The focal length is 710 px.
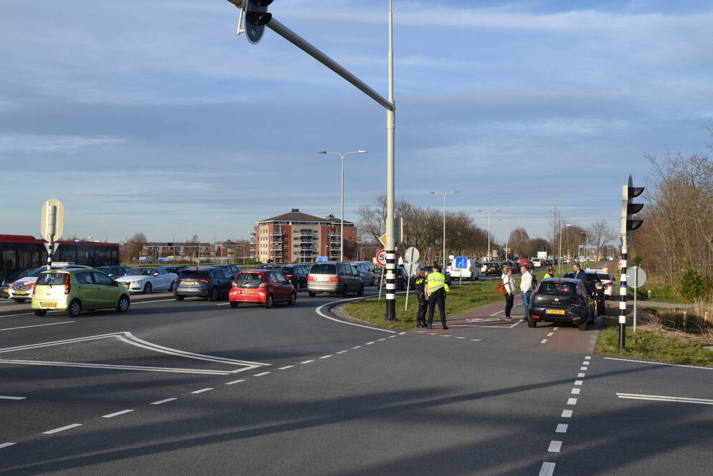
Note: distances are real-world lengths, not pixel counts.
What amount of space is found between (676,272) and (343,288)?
20.2m

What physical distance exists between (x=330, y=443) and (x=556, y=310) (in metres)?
15.0

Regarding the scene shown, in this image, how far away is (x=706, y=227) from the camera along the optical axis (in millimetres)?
36661

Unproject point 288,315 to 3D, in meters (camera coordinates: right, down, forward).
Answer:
(-2.30, 2.64, 24.08)

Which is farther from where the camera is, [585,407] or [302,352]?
[302,352]

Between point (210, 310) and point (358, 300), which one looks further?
point (358, 300)

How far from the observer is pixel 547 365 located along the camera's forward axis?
13.0 metres

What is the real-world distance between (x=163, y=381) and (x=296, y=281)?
33185mm

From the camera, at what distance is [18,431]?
7327 mm

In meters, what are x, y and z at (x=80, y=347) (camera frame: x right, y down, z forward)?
(-5.70, 2.25, 14.62)

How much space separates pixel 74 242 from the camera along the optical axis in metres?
45.7

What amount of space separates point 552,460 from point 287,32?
26.5ft

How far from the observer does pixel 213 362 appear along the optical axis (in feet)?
42.0

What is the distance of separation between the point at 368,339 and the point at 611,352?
5521 millimetres

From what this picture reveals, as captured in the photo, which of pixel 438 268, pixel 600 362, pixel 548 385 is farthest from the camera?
pixel 438 268

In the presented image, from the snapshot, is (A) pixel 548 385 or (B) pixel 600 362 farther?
(B) pixel 600 362

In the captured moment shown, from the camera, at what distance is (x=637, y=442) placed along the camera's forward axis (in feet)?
23.7

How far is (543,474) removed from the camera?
601 cm

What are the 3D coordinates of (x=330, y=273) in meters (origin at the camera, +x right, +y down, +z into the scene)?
(-1.31, 1.83, 36.22)

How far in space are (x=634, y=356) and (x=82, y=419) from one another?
11.4m

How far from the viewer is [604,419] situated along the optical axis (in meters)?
8.29

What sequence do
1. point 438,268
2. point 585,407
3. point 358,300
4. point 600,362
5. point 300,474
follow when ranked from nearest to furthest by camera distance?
point 300,474, point 585,407, point 600,362, point 438,268, point 358,300

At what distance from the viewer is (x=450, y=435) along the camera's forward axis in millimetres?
7336
